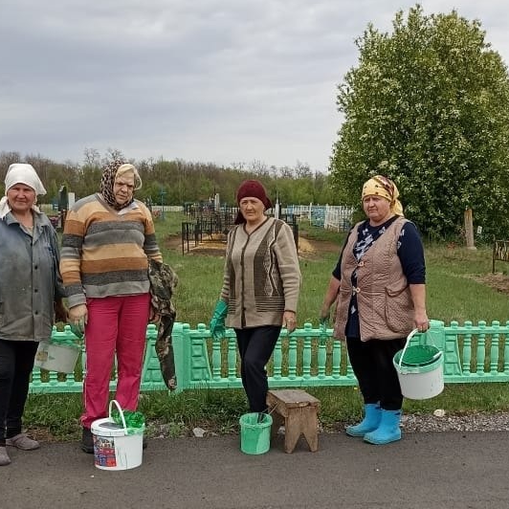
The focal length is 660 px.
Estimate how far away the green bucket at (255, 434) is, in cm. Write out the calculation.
Edge pixels: (255, 412), (255, 455)
Physical span ~ 27.7 cm
Span in the image = 455 - 412 = 43 px
Depth = focal length * physical span / span in the image = 660 * 27.7 / 43 = 425.2 cm
